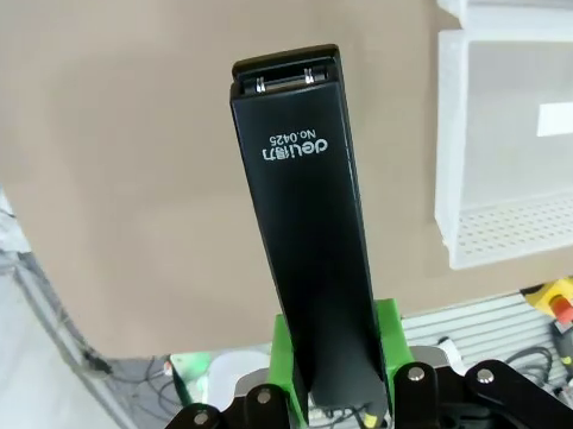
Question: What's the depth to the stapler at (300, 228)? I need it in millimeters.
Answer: 111

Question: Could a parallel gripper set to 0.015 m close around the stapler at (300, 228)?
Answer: no

